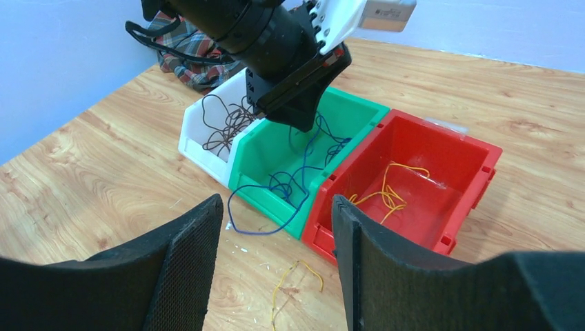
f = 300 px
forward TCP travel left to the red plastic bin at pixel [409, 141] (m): 0.164
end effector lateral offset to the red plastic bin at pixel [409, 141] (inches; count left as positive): -5.8
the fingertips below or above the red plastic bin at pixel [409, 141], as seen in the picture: below
